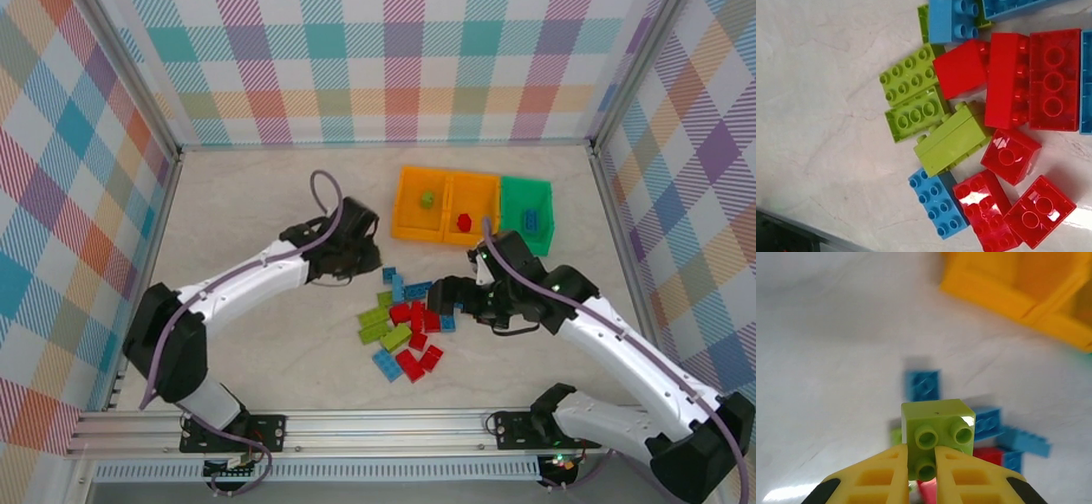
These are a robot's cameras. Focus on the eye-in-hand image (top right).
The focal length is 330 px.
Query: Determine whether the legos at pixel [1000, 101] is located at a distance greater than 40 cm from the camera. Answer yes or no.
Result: no
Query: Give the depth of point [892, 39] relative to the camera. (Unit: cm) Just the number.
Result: 31.8
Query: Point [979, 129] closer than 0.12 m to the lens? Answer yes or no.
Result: no
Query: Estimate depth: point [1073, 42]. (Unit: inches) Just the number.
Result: 7.9
